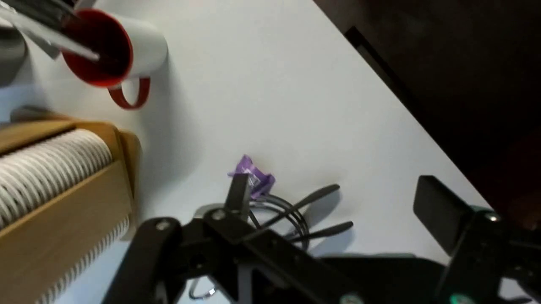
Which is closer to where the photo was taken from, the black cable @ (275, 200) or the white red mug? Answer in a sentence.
That would be the white red mug.
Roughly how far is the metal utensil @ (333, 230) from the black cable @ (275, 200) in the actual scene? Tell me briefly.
Around 112 mm.
